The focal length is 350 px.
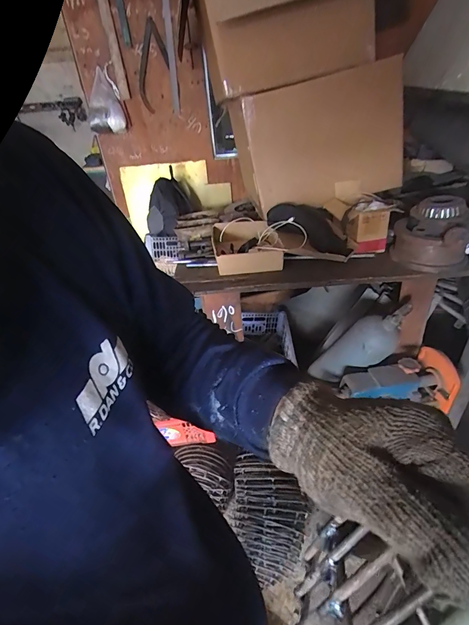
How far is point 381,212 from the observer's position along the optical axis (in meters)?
1.08

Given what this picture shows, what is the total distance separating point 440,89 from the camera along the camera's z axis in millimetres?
1230

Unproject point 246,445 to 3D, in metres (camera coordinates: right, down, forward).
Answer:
(0.009, 0.108, 0.286)

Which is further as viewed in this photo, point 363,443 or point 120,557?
point 120,557

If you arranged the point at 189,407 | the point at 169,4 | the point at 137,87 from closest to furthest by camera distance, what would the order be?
the point at 189,407, the point at 169,4, the point at 137,87

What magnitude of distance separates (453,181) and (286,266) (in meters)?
0.93

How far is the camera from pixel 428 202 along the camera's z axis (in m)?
1.02

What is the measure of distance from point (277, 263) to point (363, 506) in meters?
0.97

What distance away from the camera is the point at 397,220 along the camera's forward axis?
118.1cm

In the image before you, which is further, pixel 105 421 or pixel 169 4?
pixel 169 4

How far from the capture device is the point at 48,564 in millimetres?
164

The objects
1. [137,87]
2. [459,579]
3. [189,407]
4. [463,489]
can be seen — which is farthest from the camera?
[137,87]

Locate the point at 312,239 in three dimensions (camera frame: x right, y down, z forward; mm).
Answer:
(276, -257, 1237)

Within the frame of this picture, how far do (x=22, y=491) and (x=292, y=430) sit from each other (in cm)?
14.9

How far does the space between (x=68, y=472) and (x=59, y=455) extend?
0.01 metres

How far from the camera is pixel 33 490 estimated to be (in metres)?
0.16

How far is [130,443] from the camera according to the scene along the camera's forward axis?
215mm

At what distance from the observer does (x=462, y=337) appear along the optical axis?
1.36m

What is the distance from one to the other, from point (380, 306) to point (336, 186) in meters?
0.49

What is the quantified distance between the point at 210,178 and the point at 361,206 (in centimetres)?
97.7

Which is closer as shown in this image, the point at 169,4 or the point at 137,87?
the point at 169,4

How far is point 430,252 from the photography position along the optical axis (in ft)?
3.39

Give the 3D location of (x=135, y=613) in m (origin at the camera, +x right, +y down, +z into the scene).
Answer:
(-0.055, 0.168, 0.196)
